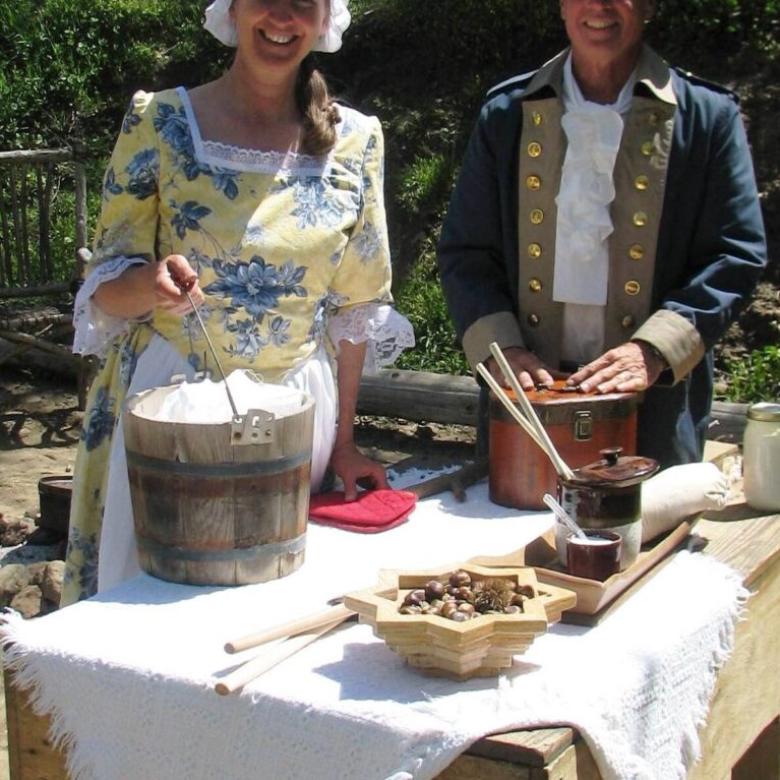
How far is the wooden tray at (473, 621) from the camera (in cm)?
183.6
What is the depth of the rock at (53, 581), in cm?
462.9
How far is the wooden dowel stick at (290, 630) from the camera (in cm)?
195.0
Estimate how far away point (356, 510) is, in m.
2.50
